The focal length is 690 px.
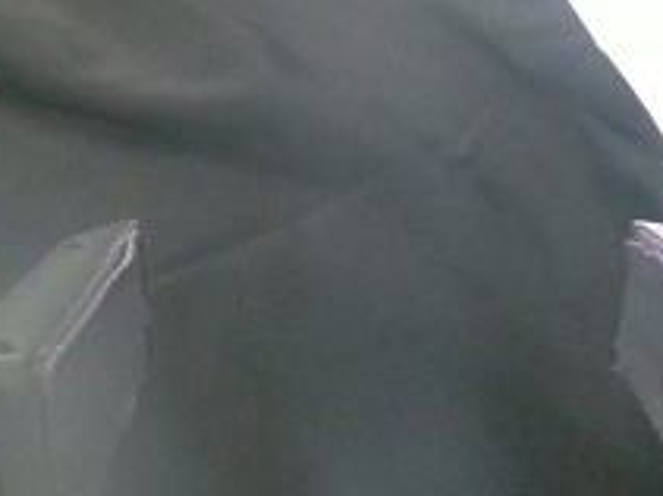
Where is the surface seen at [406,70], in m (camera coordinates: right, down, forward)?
(0.020, -0.047, 0.180)

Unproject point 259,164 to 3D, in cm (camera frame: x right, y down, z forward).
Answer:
(-1.8, -2.1, 17.3)

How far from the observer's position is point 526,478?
0.394 feet

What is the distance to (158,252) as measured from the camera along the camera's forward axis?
0.534 feet

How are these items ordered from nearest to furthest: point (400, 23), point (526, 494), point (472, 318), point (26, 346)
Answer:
1. point (26, 346)
2. point (526, 494)
3. point (472, 318)
4. point (400, 23)

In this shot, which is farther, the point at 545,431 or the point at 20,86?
the point at 20,86

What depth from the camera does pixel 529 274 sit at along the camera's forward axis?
15.1 centimetres

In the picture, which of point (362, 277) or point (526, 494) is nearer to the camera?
point (526, 494)

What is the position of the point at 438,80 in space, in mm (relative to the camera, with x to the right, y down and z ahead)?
(28, -44, 178)

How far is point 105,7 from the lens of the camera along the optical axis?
0.200 meters

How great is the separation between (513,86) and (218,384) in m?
0.103

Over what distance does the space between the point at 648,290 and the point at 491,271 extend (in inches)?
2.46

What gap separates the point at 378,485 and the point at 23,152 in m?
0.128

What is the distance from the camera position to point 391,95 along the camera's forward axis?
17.8cm

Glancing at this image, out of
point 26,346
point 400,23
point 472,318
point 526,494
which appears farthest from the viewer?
point 400,23

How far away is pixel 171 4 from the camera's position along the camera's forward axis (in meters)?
0.198

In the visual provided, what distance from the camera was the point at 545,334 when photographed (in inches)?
5.54

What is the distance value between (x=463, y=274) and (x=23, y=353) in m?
0.108

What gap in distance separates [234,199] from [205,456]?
0.065 meters

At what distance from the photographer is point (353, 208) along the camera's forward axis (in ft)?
0.547

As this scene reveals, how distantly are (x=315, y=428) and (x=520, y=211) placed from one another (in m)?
0.070

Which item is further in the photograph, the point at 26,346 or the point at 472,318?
the point at 472,318

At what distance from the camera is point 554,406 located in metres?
0.130
